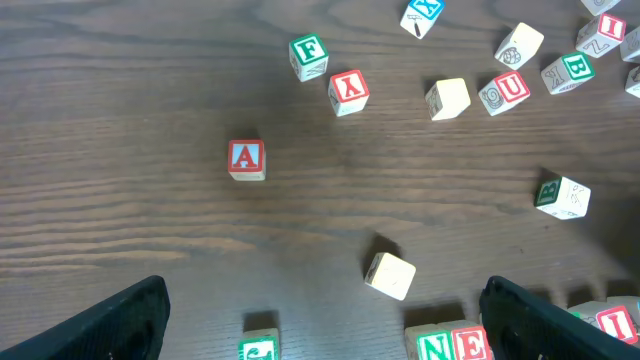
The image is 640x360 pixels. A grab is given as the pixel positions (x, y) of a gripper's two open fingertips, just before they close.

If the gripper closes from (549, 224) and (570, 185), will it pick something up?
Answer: Yes

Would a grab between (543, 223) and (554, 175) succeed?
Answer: Yes

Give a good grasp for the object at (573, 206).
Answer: [[520, 185], [588, 218]]

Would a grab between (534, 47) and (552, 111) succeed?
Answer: No

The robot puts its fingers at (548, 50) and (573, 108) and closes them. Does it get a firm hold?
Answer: Yes

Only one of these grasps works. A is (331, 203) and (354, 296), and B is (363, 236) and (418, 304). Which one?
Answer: B

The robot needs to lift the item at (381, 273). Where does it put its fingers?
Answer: [[358, 261], [411, 287]]

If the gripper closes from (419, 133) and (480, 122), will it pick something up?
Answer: No

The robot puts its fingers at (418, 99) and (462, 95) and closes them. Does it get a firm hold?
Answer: Yes

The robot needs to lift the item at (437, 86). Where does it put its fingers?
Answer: [[411, 107], [471, 96]]

